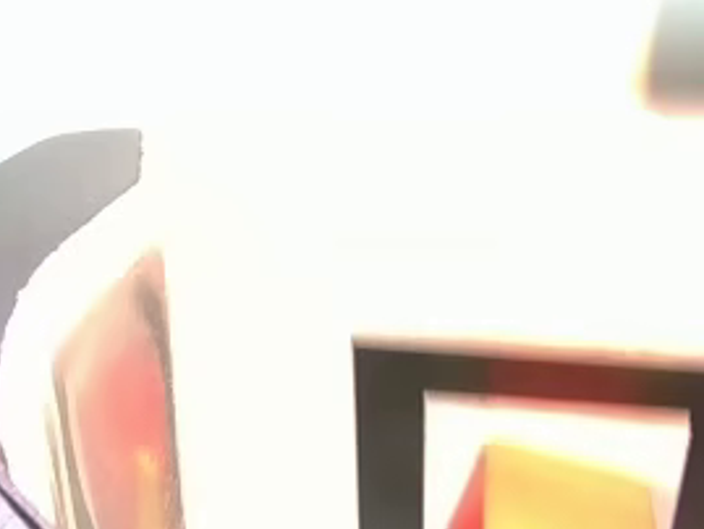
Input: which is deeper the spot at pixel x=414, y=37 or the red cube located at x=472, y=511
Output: I'd go with the red cube located at x=472, y=511.
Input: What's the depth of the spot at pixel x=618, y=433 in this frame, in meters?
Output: Roughly 0.265 metres from the viewpoint.
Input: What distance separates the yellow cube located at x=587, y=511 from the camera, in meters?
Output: Around 0.259 metres.
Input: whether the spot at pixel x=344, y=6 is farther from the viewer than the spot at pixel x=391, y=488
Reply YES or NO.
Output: NO.
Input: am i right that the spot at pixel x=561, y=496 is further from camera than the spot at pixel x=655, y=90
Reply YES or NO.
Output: YES.
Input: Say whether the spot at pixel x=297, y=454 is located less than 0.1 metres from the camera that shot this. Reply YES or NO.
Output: NO.
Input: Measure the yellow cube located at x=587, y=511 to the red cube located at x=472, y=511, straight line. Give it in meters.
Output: approx 0.027 metres
